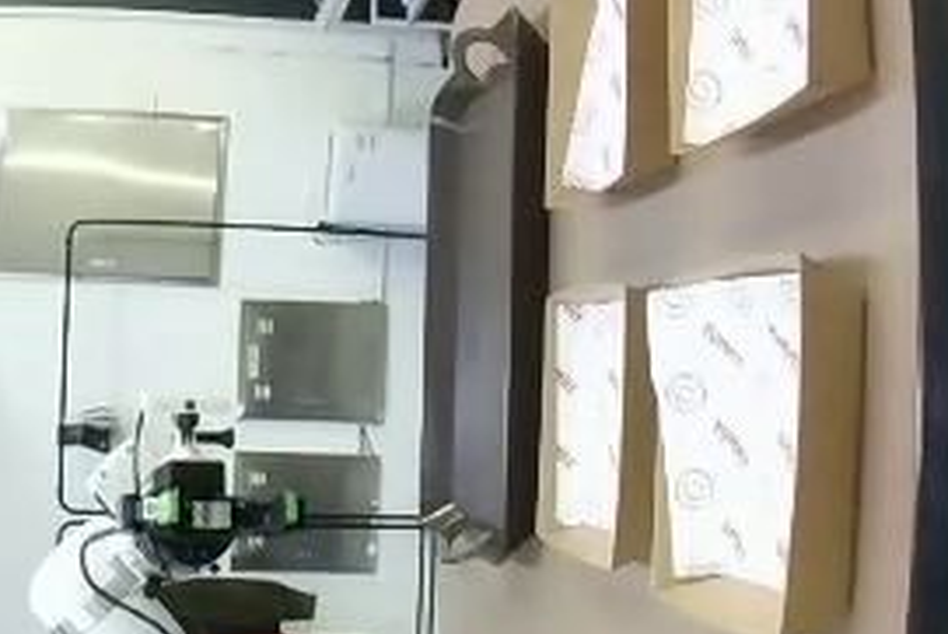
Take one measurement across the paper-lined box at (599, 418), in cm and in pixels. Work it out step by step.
True size ≈ 15.1 cm
Endpoints: (592, 562), (606, 289)
Apparent size = √((606 - 592)² + (562 - 289)²) = 273 px
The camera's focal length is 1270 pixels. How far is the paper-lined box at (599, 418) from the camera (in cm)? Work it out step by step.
Distance from the camera = focal length × true size / apparent size = 1270 × 15.1 / 273 = 70.2 cm
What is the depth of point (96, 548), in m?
1.044
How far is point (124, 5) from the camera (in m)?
4.456
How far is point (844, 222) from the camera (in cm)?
46.2
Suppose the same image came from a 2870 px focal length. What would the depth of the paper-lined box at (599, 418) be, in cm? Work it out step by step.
Distance from the camera = focal length × true size / apparent size = 2870 × 15.1 / 273 = 158.7 cm
